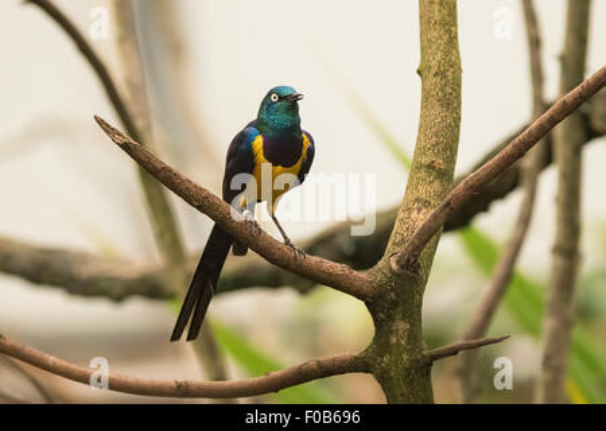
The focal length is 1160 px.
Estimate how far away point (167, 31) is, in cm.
193.2
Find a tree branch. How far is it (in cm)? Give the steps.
Pixel: (241, 225)
Edges: (96, 117), (371, 298)
Apparent size = √((371 - 96)² + (298 - 117)²) = 329 px
Physical size ≈ 32.1 cm
Distance = focal length · physical size / apparent size = 1160 · 32.1 / 329 = 113.2 cm
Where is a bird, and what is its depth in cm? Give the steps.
Pixel: (252, 162)
Edges: (177, 340), (295, 92)
Apparent size = √((295 - 177)² + (340 - 92)²) = 275 px
Physical size ≈ 30.4 cm
Distance = focal length · physical size / apparent size = 1160 · 30.4 / 275 = 128.2 cm
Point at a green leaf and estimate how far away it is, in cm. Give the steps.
Pixel: (268, 365)
Edges: (210, 325), (338, 402)
Apparent size = √((338 - 210)² + (402 - 325)²) = 149 px
Physical size ≈ 21.2 cm
Distance = focal length · physical size / apparent size = 1160 · 21.2 / 149 = 165.0 cm
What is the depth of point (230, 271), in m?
1.734
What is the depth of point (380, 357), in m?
1.181
